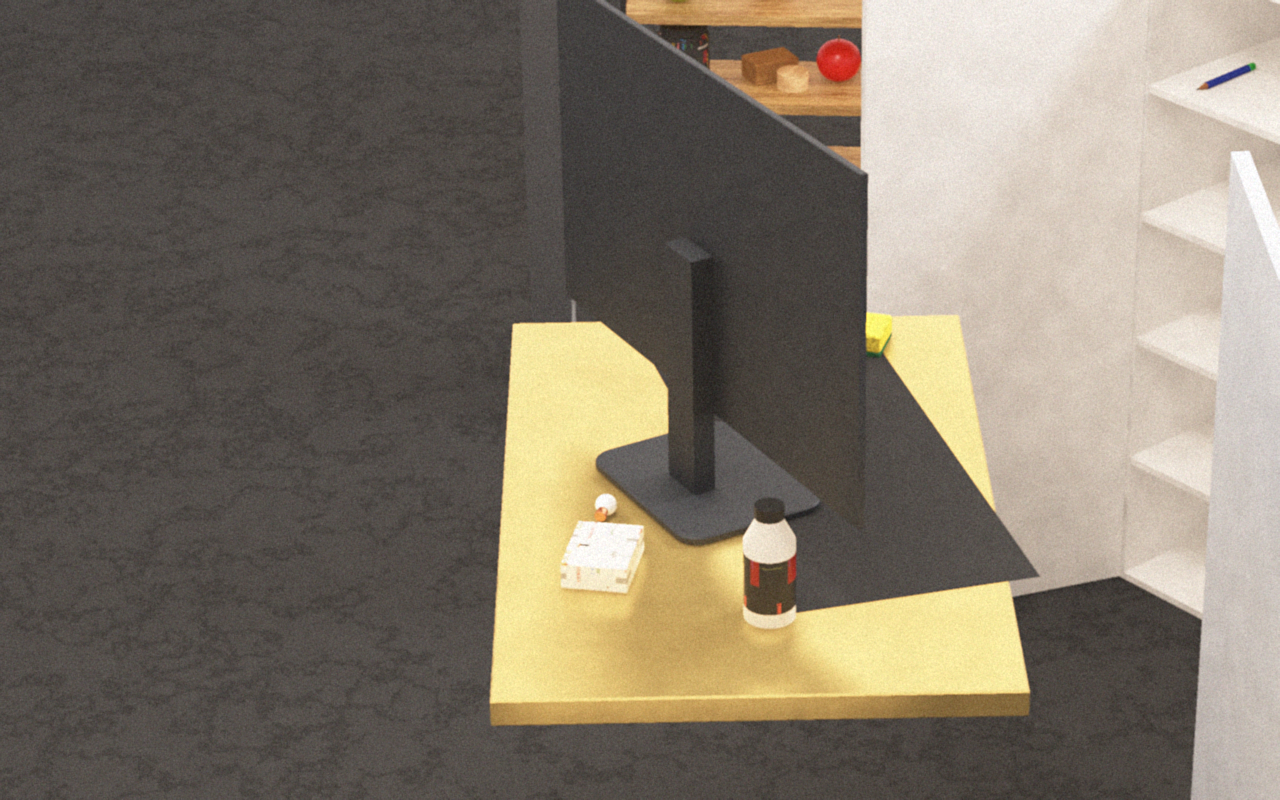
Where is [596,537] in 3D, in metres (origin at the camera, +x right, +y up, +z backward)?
(-0.044, -0.140, -3.621)

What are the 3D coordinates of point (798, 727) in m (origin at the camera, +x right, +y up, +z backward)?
(0.207, -0.428, -4.653)

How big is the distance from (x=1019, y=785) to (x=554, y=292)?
118.3 centimetres

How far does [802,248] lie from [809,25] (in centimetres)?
221.8

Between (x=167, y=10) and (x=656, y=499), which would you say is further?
(x=167, y=10)

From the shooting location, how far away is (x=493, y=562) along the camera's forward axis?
504.7 cm

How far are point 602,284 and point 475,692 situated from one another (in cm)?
103.0

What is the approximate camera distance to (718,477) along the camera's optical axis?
3765 millimetres

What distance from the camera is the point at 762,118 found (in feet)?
11.33

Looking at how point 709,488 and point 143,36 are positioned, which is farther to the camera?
point 143,36

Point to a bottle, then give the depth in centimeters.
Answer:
(769, 567), 347.8 centimeters

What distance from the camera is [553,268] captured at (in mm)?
5285

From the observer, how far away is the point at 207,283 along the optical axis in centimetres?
587.5

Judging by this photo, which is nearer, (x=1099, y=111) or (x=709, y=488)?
(x=709, y=488)

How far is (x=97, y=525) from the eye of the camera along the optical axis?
5.16 m

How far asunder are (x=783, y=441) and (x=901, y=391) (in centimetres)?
40.4

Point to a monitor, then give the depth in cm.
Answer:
[715,278], 362.5 cm

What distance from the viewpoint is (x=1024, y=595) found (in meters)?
4.94

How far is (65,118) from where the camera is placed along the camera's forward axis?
21.337 feet
